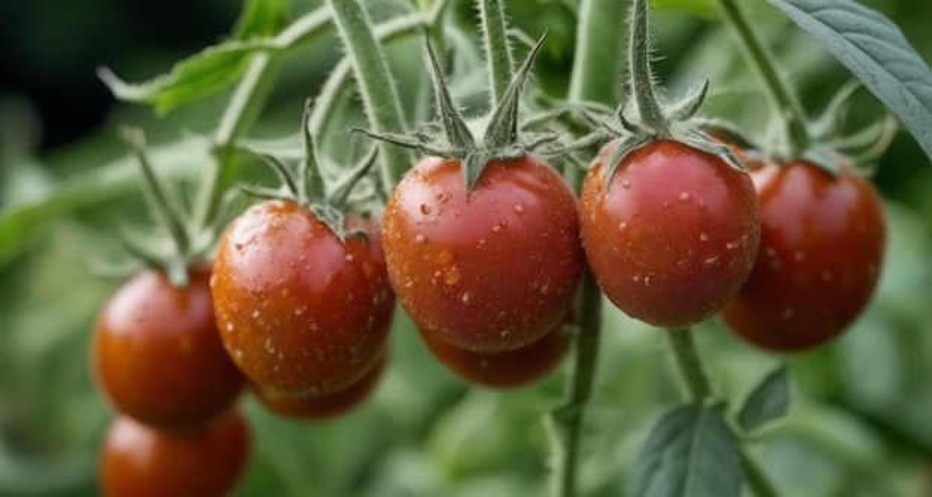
Question: I'm trying to tell which is farther from the camera, the green calyx at (460, 131) or the green leaf at (188, 76). Use a full sentence.
Answer: Of the pair the green calyx at (460, 131) and the green leaf at (188, 76), the one farther out is the green leaf.

Question: Find the true width of the tomato at (301, 299). Use a full sentence.
Answer: The breadth of the tomato at (301, 299) is about 2.9 centimetres.

Question: Is the ripe red tomato at (484, 252)'s width under 2 centimetres?
Answer: No.

